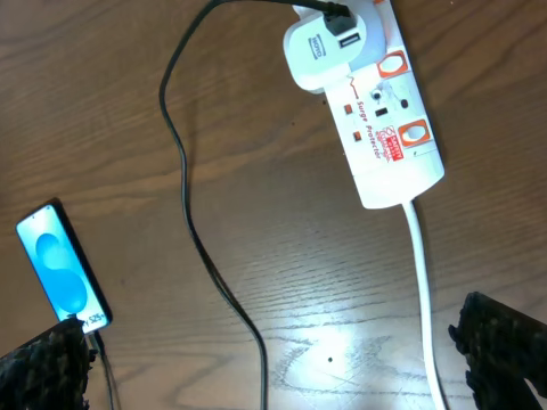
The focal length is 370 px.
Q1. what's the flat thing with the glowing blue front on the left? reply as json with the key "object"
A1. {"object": "phone"}

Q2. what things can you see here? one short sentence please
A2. a phone, a white power strip, a white plug-in charger, black and white cables, and two black gripper fingers on a wooden surface.

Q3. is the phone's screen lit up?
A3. yes, it's on

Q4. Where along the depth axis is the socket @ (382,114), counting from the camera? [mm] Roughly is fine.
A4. 282 mm

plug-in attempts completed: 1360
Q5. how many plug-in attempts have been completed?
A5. 1360 attempts

